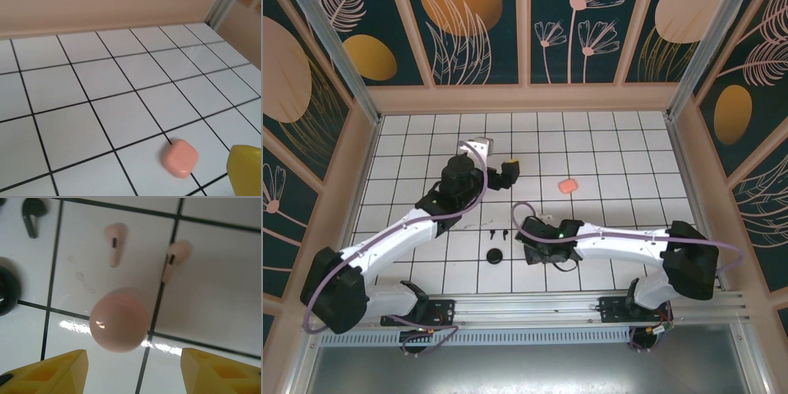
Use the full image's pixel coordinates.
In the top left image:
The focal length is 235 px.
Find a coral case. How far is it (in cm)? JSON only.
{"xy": [179, 158], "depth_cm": 35.5}
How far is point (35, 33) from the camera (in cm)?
54.3
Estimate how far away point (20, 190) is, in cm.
29.3
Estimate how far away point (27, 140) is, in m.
0.343
